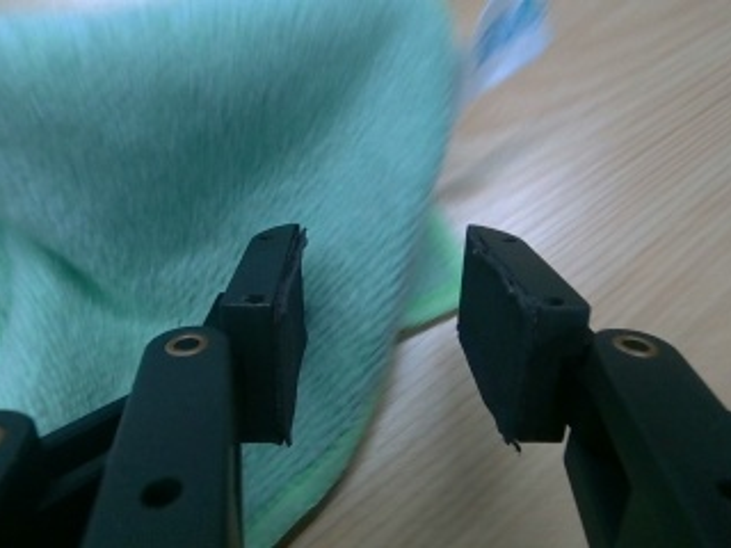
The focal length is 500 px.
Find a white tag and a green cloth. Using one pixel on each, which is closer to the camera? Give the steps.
White tag: at (510, 37), depth ≈ 16.6 cm
Green cloth: at (145, 188), depth ≈ 11.5 cm
Comparison: 11.5 < 16.6
Closer to the camera: green cloth
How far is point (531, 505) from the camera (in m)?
0.11
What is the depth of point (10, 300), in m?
0.11
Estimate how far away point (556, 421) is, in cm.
7.5
